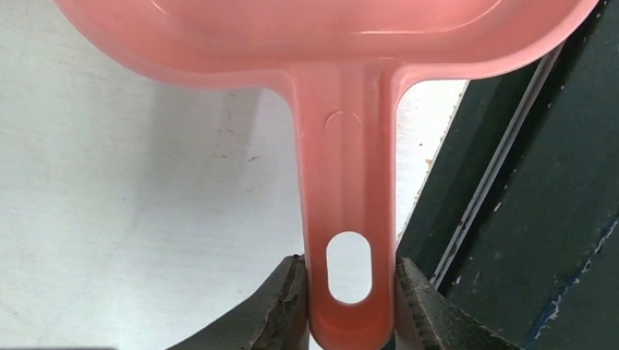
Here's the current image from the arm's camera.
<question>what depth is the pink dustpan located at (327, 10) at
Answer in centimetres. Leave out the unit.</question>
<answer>13.3</answer>
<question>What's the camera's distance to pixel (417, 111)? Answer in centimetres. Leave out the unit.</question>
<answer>17.5</answer>
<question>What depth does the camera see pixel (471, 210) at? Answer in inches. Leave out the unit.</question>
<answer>8.2</answer>
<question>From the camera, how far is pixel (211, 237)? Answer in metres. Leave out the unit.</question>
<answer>0.200</answer>
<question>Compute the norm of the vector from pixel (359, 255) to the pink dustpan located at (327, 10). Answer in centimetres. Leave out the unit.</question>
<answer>9.4</answer>
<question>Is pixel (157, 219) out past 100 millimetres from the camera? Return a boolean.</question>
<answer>True</answer>
